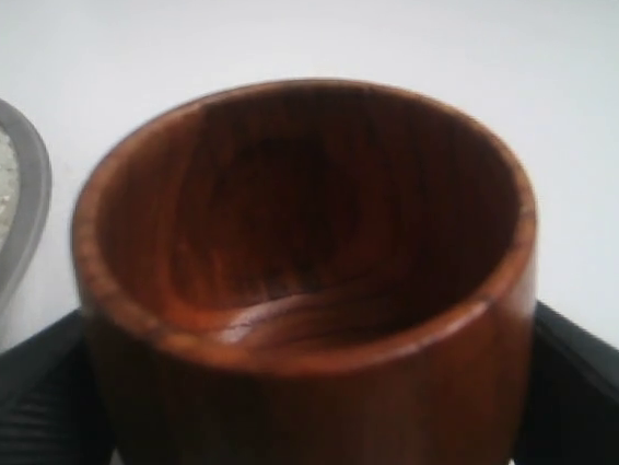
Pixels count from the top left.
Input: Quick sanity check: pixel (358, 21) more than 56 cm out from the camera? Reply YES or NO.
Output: NO
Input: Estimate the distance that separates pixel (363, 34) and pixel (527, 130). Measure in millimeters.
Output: 132
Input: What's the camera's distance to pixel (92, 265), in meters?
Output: 0.075
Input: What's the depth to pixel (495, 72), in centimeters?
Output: 27.6
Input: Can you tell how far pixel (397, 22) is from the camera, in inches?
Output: 13.1
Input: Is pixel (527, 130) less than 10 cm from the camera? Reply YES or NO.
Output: NO
